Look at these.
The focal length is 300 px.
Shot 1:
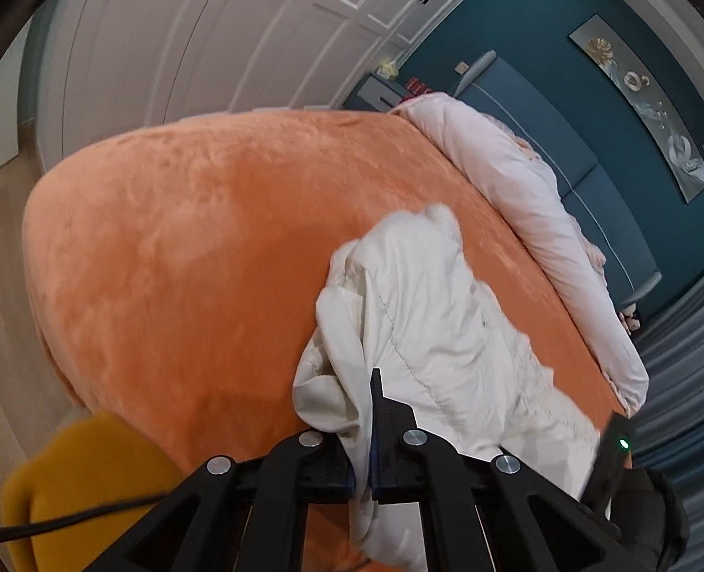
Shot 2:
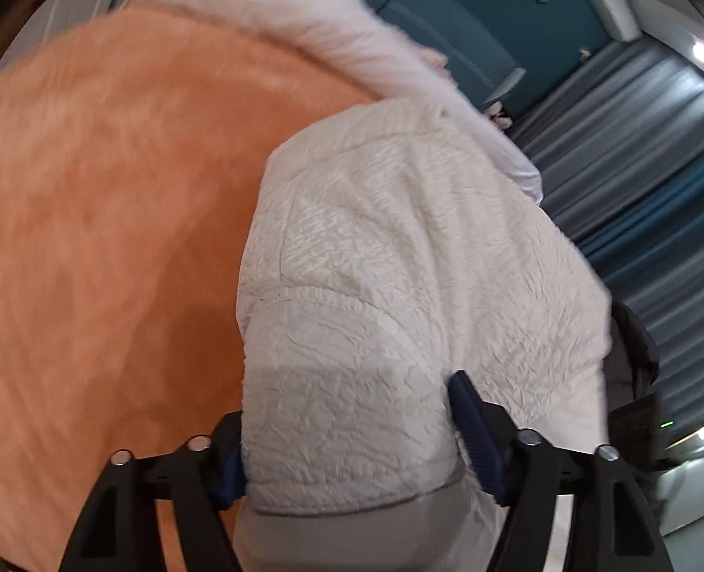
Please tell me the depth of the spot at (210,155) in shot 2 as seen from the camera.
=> approximately 25.9 centimetres
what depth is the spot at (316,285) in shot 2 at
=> approximately 10.8 centimetres
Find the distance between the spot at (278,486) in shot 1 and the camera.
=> approximately 5.8 centimetres
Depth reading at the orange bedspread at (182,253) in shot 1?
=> approximately 21.7 centimetres
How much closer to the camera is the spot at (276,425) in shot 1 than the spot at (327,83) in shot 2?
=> 38.6 centimetres
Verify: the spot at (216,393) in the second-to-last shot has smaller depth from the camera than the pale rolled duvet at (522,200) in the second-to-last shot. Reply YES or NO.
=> YES
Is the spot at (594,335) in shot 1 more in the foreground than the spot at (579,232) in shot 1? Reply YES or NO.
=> YES
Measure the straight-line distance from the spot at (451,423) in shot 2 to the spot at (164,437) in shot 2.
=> approximately 15.3 centimetres
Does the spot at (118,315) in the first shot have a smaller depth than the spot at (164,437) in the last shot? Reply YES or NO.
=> NO
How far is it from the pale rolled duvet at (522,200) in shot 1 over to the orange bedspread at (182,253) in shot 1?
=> approximately 100.2 centimetres
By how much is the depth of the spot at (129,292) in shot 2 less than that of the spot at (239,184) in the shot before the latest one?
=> 14.3 centimetres
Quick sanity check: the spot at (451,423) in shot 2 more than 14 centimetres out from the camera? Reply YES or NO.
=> NO
